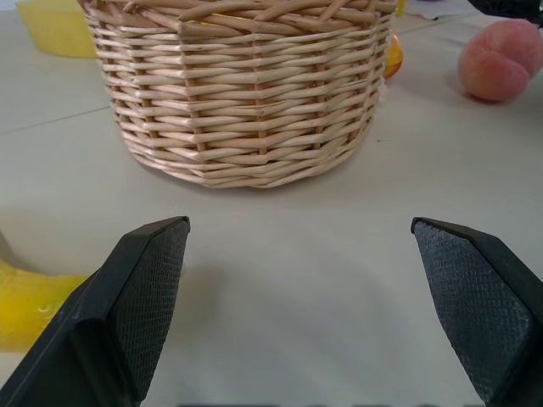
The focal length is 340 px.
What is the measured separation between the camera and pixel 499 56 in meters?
0.284

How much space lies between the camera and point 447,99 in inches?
12.57

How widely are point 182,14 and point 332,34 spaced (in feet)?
0.217

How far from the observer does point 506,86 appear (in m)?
0.292

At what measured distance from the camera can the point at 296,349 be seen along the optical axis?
13.4cm

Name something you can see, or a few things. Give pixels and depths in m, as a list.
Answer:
- basket [246,94]: 0.157 m

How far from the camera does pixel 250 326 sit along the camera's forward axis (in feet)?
0.460

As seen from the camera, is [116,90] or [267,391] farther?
[116,90]

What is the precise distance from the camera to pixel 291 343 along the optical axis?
13.5 cm

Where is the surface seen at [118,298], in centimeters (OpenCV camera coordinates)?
(-2.8, 1.7, 6.1)

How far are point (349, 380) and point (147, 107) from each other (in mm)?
158

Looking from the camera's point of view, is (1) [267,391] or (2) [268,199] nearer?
(1) [267,391]

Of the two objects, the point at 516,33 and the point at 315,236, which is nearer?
the point at 315,236

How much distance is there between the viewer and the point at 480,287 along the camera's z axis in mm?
71

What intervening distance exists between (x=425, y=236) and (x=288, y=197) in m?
0.117

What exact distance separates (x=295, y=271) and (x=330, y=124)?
84 mm

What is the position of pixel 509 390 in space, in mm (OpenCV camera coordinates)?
(45, 35, 62)

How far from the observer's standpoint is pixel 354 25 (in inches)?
6.44
